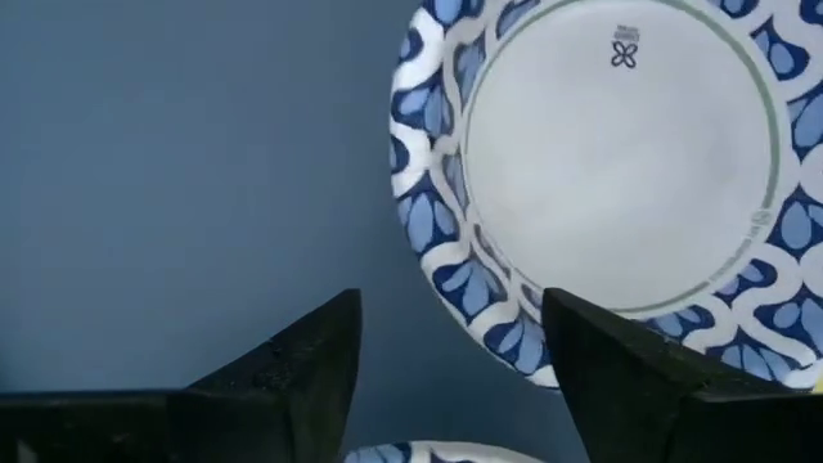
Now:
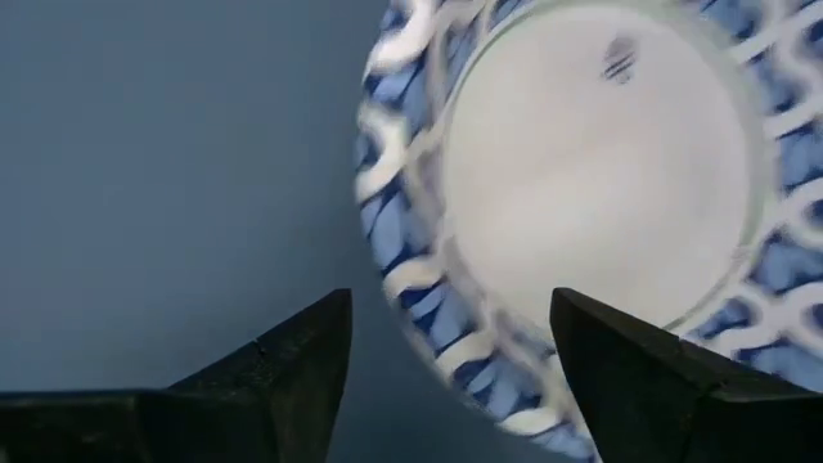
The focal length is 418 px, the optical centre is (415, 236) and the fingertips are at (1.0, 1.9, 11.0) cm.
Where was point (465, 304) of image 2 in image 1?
[491, 278]
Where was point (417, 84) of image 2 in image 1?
[434, 98]
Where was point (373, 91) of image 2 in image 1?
[399, 109]
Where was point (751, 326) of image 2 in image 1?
[773, 283]
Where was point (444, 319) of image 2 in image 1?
[473, 291]
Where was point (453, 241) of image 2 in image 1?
[478, 227]
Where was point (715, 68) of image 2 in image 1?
[725, 38]
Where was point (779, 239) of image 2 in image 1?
[799, 199]
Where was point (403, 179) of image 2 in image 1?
[430, 177]
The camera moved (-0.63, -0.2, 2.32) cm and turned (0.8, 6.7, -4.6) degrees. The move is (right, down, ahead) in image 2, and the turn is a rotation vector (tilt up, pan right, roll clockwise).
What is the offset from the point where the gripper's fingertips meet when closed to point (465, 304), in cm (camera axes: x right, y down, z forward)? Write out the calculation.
Same point in image 1: (491, 278)
Lens distortion: small
Corrected for the turn = (491, 278) rotated by (-0.8, -6.7, 4.6) degrees = (438, 287)
Disparity in x = 438 - 465 = -27 px
Pixels from centre = 438 - 415 = 23 px
Depth = (focal length * move right - pixels from centre * move ahead) / disparity = (418 * (-0.63) - 23 * 2.32) / (-27) = (-263.34 - 53.36) / (-27) = -316.7 / (-27) = 11.7 cm
Right of the camera = (x - centre x) * depth / focal length = (465 - 415) * 11.7 / 418 = 1.4 cm
Down from the camera = (y - centre y) * depth / focal length = (304 - 236) * 11.7 / 418 = 1.9 cm
From the fingertips = (right, down, depth) - fingertips = (1.4, 1.9, 11.7) - (1.0, 1.9, 11.0) = (0.4, 0.0, 0.7) cm
Between the fingers? maybe
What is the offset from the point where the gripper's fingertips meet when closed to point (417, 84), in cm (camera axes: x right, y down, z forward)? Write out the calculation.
Same point in image 1: (434, 98)
Lens distortion: small
Corrected for the turn = (434, 98) rotated by (-0.8, -6.7, 4.6) degrees = (396, 104)
Disparity in x = 396 - 417 = -21 px
Pixels from centre = 396 - 415 = -19 px
Depth = (focal length * move right - pixels from centre * move ahead) / disparity = (418 * (-0.63) - (-19) * 2.32) / (-21) = (-263.34 - (-44.08)) / (-21) = -219.26 / (-21) = 10.4 cm
Right of the camera = (x - centre x) * depth / focal length = (417 - 415) * 10.4 / 418 = 0.0 cm
Down from the camera = (y - centre y) * depth / focal length = (84 - 236) * 10.4 / 418 = -3.8 cm
From the fingertips = (right, down, depth) - fingertips = (0.0, -3.8, 10.4) - (1.0, 1.9, 11.0) = (-1.0, -5.7, -0.6) cm
Between the fingers? no
